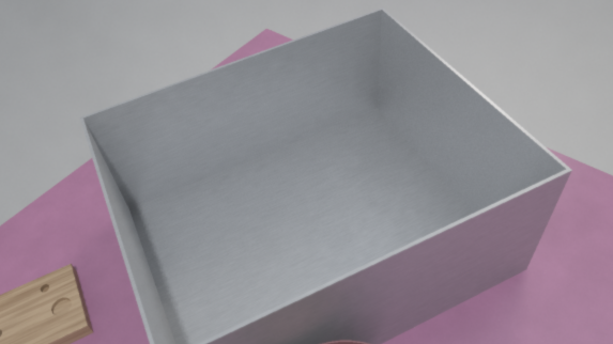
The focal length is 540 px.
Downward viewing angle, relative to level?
49 deg
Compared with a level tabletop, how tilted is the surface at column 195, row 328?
0 deg
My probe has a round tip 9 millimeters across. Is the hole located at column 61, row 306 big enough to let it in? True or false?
True
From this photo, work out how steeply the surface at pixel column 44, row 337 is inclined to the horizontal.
1 deg
